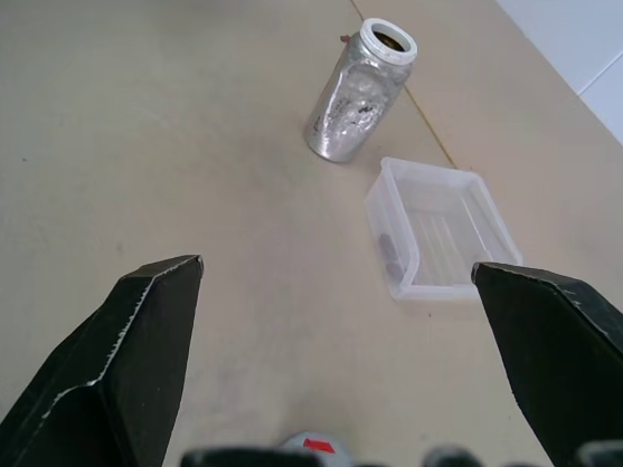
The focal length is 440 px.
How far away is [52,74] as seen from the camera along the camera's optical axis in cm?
30.8

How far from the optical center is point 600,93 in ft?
2.239

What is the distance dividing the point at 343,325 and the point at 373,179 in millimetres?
147

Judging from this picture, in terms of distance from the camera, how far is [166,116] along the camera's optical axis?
0.328 meters

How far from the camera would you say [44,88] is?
29.8 cm

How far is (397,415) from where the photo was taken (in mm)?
261

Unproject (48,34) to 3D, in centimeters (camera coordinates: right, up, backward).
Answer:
(-20.0, 15.2, -32.9)

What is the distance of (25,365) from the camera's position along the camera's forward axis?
20.0 cm

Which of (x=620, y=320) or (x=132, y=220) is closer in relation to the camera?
(x=620, y=320)

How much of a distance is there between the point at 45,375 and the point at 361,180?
333 mm

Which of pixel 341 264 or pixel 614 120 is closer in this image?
pixel 341 264

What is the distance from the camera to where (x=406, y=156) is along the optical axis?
41.8cm

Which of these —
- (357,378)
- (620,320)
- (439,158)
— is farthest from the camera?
(439,158)

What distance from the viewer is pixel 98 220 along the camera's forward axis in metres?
0.258

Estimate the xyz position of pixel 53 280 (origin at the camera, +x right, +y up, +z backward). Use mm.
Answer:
(-135, -25, -228)

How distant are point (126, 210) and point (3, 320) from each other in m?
0.090

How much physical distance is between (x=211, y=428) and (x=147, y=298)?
0.562 feet

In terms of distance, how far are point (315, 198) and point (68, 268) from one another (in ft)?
0.583

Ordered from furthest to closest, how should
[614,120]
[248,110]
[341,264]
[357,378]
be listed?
1. [614,120]
2. [248,110]
3. [341,264]
4. [357,378]

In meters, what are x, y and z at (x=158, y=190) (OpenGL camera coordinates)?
(-0.100, 0.028, -0.287)

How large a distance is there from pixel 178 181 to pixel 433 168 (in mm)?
192

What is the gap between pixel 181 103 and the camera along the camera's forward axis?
0.343 metres

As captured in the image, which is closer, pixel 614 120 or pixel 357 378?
pixel 357 378
